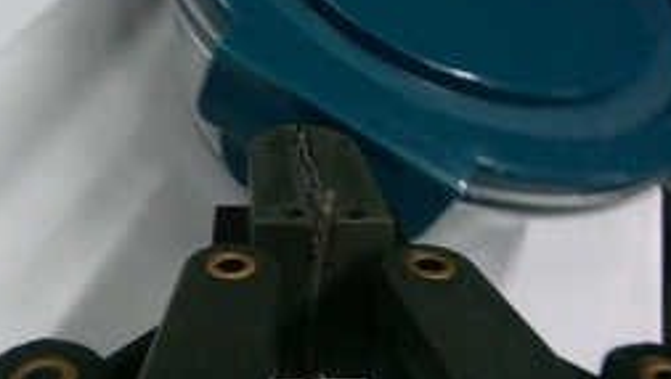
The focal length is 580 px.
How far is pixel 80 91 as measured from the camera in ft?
0.530

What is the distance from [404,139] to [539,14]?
49 millimetres

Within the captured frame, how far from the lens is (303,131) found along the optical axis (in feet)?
0.295

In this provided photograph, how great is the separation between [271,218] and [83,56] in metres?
0.126

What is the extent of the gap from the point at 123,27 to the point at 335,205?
136 millimetres

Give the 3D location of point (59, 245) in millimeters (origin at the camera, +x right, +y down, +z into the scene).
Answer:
(-70, 14, 137)

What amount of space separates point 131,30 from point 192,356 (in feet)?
0.494

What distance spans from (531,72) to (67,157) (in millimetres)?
117

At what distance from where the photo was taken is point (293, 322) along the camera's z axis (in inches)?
3.00

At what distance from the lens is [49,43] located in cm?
16.6

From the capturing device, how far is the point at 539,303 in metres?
0.179

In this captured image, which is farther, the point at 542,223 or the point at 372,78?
the point at 542,223

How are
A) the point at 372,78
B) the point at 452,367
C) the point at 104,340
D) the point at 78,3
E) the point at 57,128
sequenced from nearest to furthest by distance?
the point at 452,367, the point at 372,78, the point at 104,340, the point at 57,128, the point at 78,3

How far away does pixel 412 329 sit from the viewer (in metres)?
0.063

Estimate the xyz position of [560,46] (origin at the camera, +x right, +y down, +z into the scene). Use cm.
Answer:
(4.2, -2.8, 11.6)

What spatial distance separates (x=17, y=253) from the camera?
0.436 feet

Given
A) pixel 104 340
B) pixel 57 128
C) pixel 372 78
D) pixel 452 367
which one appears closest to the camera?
pixel 452 367

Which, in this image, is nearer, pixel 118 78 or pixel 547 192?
pixel 547 192

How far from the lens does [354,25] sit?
0.099 metres

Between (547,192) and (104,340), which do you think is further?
(104,340)

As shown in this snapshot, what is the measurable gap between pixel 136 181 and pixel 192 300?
99 mm

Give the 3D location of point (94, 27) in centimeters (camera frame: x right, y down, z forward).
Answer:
(-7.8, -5.3, 17.5)

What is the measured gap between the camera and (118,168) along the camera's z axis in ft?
0.504
